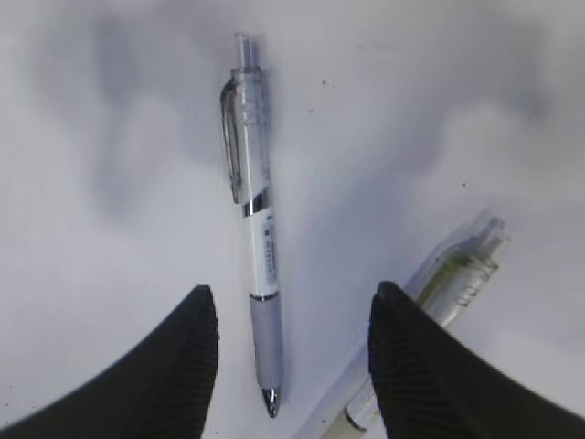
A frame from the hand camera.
distance camera the grey-grip pen 17.0 centimeters.
Is the gripper currently to the right of the grey-grip pen, so that it must move left? Yes.
